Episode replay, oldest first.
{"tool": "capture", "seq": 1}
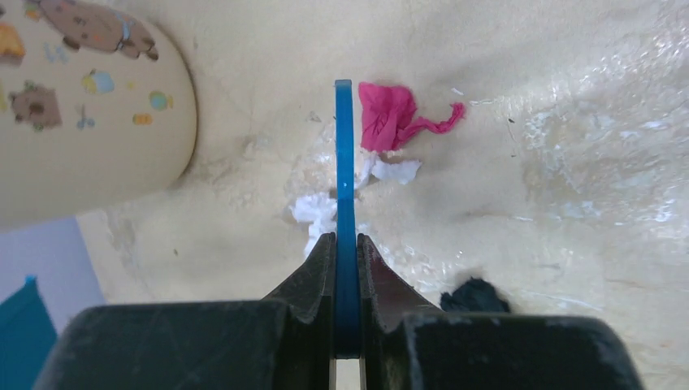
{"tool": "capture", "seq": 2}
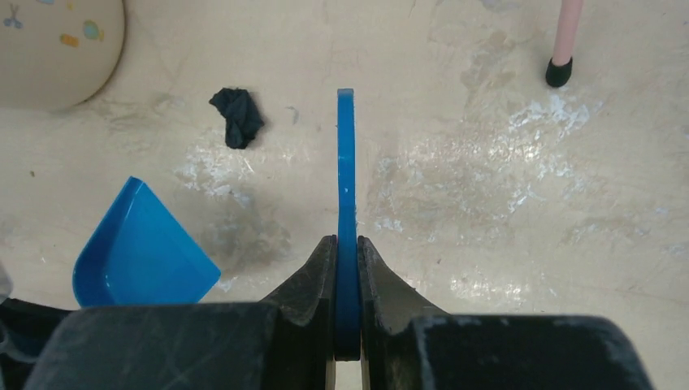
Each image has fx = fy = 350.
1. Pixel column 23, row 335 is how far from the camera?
23.4 cm
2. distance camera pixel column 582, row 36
31.1 cm
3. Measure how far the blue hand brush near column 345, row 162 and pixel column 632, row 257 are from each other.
31.2 cm
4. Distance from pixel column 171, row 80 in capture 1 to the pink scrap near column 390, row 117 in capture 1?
23.4 cm
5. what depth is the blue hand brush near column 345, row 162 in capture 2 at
15.5 cm
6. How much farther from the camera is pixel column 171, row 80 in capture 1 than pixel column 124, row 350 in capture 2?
31.8 cm
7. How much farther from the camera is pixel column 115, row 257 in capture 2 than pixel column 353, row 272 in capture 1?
19.8 cm
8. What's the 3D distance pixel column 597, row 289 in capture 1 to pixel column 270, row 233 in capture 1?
28.6 cm
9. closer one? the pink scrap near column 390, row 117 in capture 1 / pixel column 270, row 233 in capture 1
the pink scrap near column 390, row 117 in capture 1
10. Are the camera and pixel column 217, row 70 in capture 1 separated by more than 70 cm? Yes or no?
no
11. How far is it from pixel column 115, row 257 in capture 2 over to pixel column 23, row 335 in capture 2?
9.0 cm
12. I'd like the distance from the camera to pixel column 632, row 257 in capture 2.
31.7 cm
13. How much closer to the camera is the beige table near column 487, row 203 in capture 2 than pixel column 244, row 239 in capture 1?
5.6 cm
